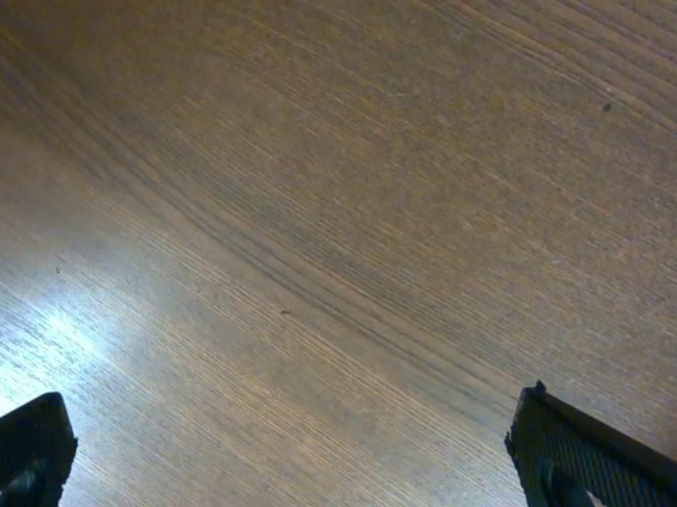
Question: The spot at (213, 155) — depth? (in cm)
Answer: 26.0 cm

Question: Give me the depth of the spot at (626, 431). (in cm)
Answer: 24.1 cm

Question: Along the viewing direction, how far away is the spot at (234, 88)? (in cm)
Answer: 25.5 cm

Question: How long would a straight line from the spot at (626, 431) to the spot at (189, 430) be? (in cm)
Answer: 24.1 cm

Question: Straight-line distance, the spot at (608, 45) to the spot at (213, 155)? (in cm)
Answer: 20.6 cm

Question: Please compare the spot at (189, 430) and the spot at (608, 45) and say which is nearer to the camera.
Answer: the spot at (608, 45)

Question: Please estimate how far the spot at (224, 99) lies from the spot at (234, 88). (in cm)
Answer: 0.8 cm

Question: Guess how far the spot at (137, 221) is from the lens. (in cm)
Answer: 27.1 cm

